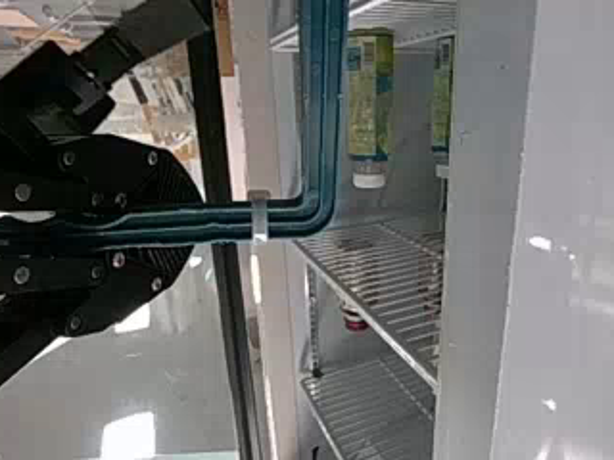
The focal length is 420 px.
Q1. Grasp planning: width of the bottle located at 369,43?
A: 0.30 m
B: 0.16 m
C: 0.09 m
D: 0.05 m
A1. D

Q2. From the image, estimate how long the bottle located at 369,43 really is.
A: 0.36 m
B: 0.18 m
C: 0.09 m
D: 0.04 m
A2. B

